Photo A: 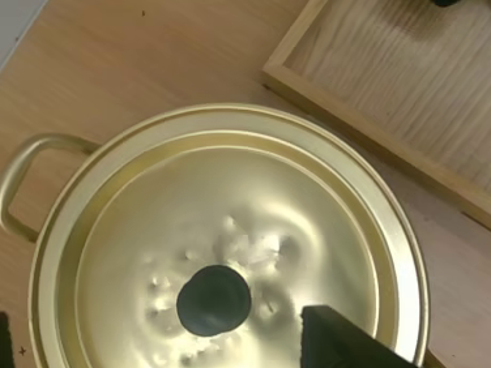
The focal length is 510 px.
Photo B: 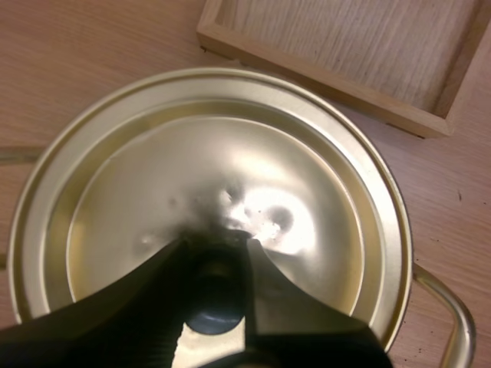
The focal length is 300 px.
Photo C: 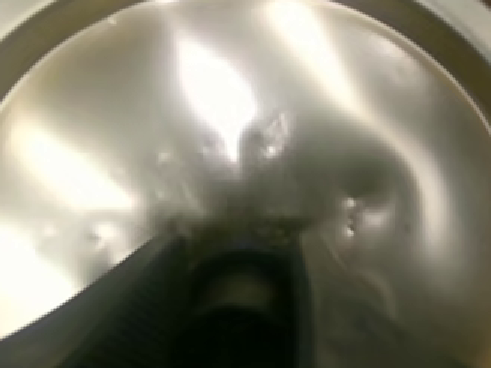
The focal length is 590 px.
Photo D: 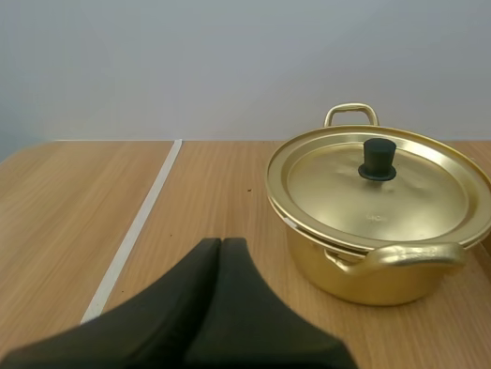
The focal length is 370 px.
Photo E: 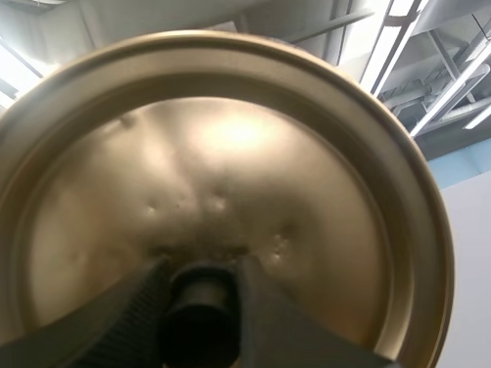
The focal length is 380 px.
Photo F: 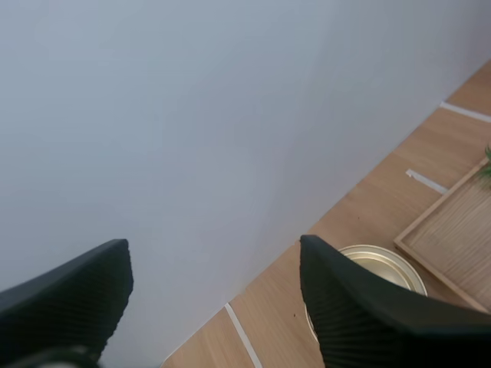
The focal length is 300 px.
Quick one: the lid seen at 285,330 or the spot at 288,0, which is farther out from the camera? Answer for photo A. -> The spot at 288,0
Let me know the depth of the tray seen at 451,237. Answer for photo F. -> Around 46.2 cm
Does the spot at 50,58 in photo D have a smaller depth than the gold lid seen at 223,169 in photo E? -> No
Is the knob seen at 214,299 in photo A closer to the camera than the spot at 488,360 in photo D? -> Yes
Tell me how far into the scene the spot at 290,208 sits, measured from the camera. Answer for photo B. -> Around 13.2 cm
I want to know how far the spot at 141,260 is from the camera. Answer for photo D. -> Around 31.9 cm
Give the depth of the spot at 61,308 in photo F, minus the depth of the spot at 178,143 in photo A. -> -15.0 cm
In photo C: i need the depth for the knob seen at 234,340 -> Around 11.6 cm
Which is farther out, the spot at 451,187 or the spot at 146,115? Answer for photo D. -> The spot at 146,115
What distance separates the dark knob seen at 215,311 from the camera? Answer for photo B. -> Around 11.1 cm
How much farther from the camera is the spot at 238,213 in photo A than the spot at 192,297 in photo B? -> 10.8 cm
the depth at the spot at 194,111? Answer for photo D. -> Around 47.8 cm
